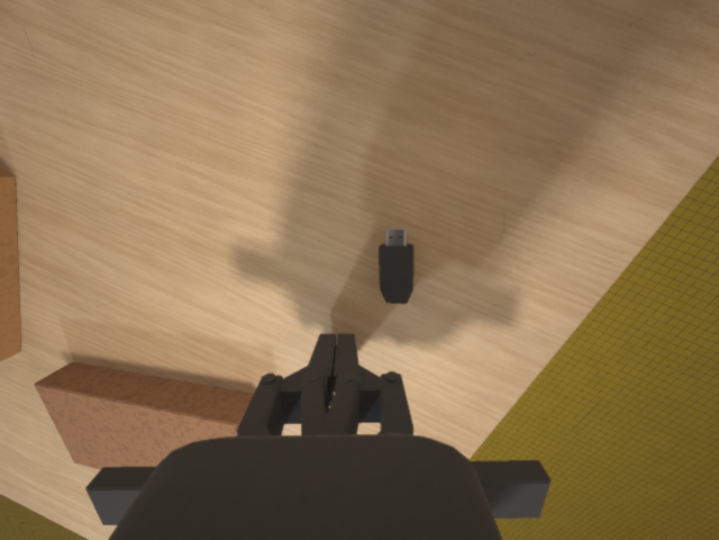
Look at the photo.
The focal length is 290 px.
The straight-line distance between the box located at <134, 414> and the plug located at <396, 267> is 6.6 in.
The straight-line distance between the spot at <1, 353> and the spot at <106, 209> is 5.7 in.
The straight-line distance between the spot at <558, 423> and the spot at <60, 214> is 47.7 in.
